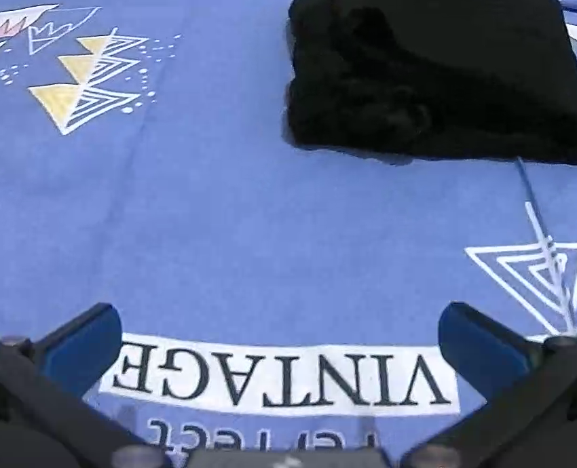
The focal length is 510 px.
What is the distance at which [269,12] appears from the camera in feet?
1.416

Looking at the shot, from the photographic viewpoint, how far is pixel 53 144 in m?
0.313

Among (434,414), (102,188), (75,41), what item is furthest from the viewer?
(75,41)

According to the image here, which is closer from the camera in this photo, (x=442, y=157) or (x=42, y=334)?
(x=42, y=334)

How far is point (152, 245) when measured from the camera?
0.891ft

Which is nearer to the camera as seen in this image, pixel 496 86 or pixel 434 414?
pixel 434 414

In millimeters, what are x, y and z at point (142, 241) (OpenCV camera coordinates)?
(-81, 5, 273)

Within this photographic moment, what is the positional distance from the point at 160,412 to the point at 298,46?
0.880ft

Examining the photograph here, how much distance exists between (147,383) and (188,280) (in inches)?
2.37

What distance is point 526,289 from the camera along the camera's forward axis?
0.267 metres

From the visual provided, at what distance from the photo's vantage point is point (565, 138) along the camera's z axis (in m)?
0.309

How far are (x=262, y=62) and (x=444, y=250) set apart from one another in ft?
0.683

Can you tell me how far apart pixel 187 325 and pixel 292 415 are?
68 mm

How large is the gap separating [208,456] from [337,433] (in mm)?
165

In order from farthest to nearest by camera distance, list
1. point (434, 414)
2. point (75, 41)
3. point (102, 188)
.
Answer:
point (75, 41), point (102, 188), point (434, 414)

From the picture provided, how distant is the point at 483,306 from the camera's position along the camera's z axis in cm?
26.0

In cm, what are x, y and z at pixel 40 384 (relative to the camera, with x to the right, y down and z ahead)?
(-4.2, 2.7, 7.7)

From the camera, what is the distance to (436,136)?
0.315m

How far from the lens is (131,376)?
0.225 m

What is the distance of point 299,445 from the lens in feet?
0.687

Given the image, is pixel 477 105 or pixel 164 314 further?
pixel 477 105

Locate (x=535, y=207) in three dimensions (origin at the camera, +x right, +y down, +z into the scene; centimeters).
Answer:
(16.0, -1.4, 29.9)

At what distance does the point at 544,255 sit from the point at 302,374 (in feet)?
0.539
